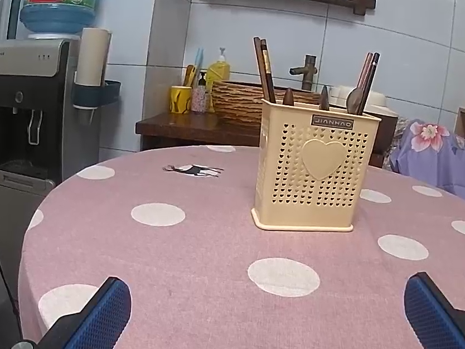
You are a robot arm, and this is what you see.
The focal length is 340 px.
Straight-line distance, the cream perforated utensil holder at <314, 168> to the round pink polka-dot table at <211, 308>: 8.3 in.
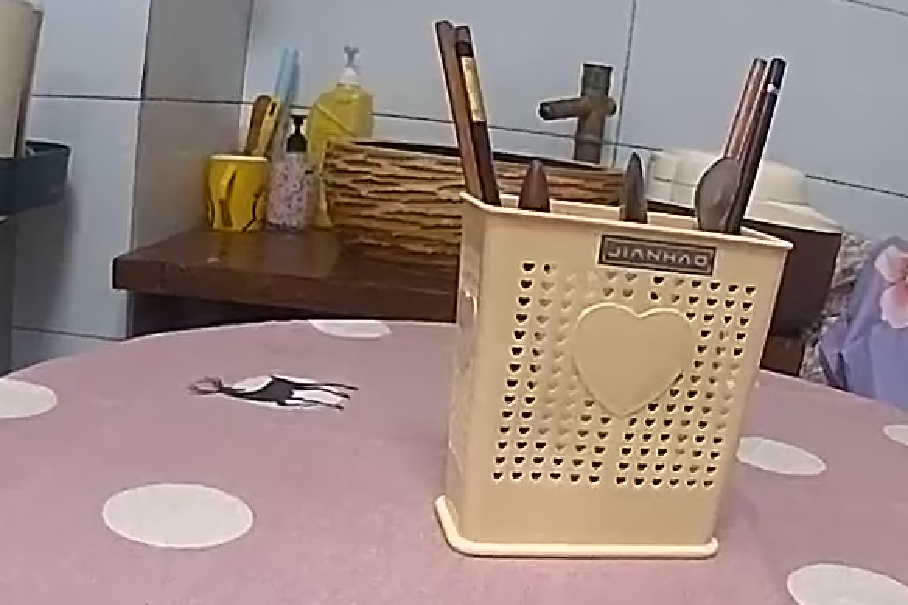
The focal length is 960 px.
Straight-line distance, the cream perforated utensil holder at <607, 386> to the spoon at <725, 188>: 5.0 in.
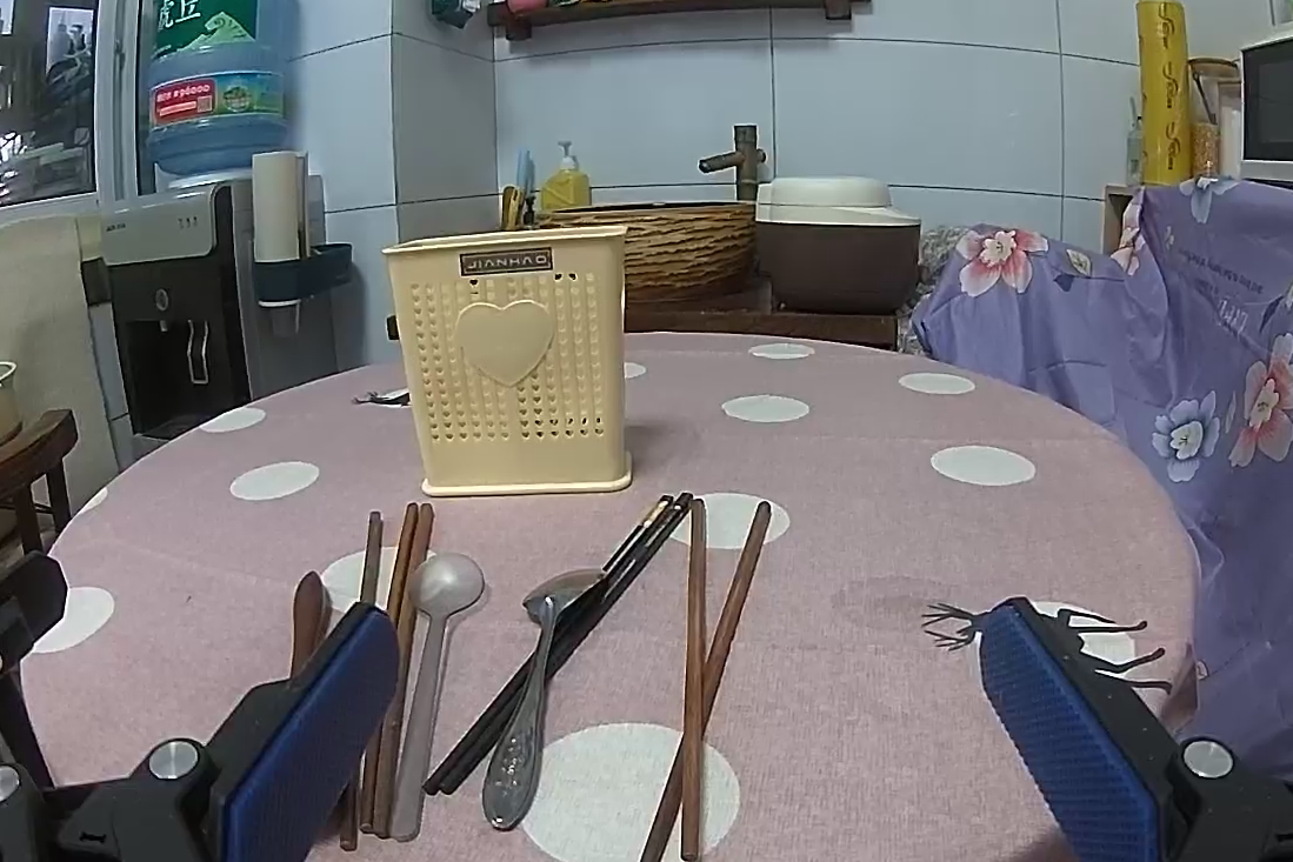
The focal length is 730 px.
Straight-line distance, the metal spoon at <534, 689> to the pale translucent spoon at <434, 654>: 2.1 in.
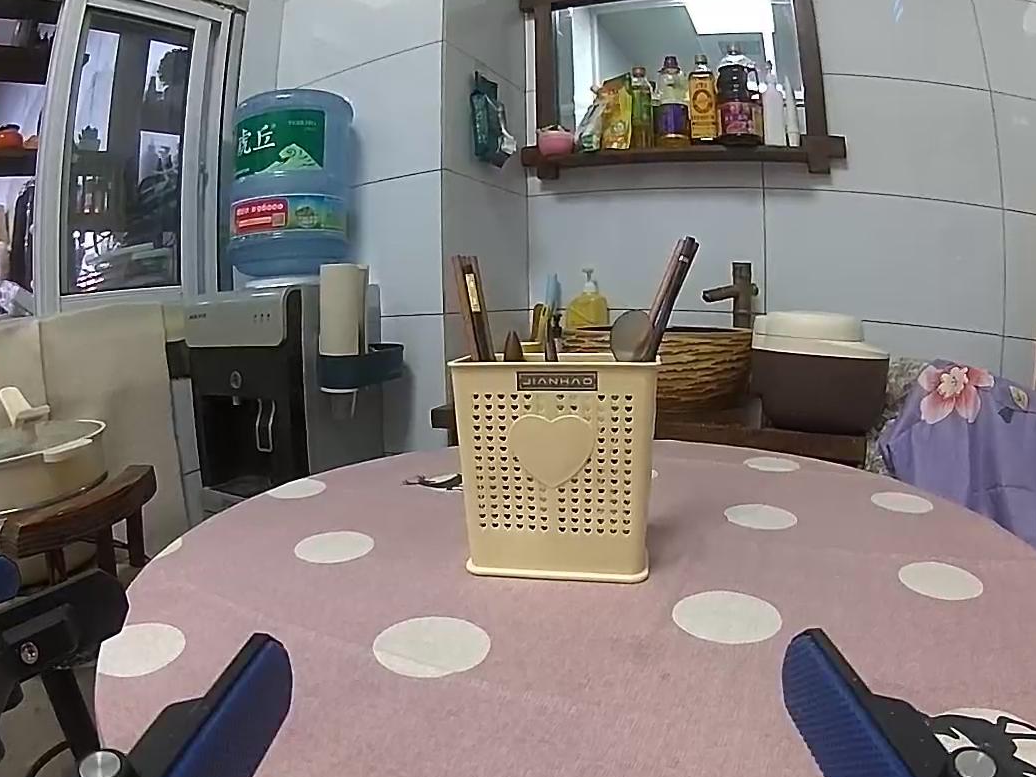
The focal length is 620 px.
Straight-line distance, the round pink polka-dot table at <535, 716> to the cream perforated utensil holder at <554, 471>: 7.0 in.
